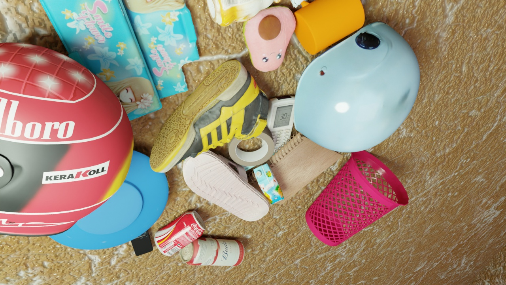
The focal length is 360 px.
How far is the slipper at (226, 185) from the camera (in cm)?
77.9
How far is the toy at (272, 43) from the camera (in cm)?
60.9
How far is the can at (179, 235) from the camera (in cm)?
82.0
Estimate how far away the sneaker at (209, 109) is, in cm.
65.3
